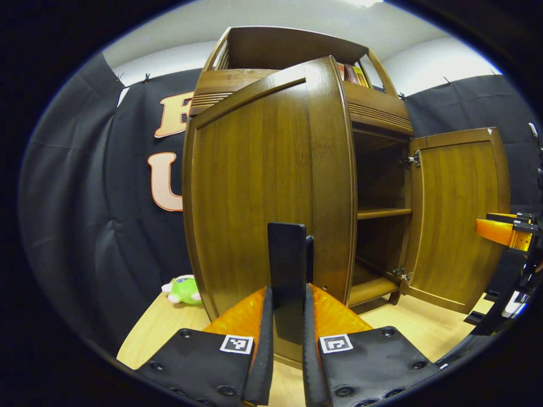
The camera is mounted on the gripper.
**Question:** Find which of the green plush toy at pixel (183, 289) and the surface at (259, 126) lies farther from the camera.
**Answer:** the green plush toy at pixel (183, 289)

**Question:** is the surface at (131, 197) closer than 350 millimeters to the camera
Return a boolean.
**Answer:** false

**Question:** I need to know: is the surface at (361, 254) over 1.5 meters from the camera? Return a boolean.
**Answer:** false

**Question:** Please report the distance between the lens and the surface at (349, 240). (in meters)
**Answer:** around 0.123 meters

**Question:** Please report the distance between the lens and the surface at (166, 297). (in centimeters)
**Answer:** around 57.3 centimeters

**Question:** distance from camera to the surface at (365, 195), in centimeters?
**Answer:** around 61.4 centimeters

